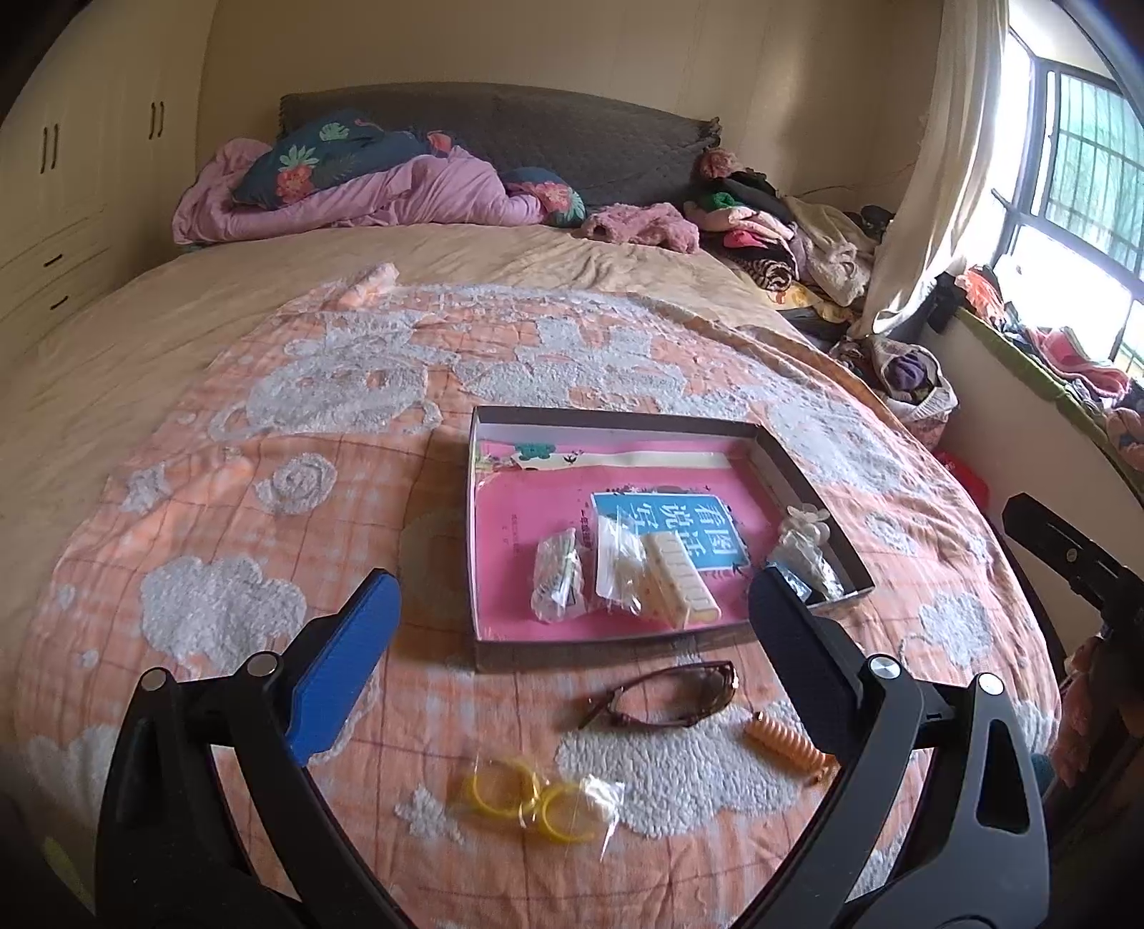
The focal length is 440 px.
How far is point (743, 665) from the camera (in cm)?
26.2
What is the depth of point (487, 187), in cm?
125.8
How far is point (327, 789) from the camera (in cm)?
15.6
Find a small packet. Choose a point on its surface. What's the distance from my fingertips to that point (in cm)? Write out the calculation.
Where the fingertips would meet: at (570, 570), depth ≈ 13.1 cm
Small packet: at (558, 572), depth ≈ 26.9 cm
Forward = object depth - fingertip depth = 26.9 - 13.1 = 13.8 cm
Right of the fingertips ≈ -0.8 cm
Down from the fingertips ≈ 3.8 cm
Total distance = √(forward² + right² + down²) = √(13.8² + (-0.8)² + 3.8²) = 14.3 cm
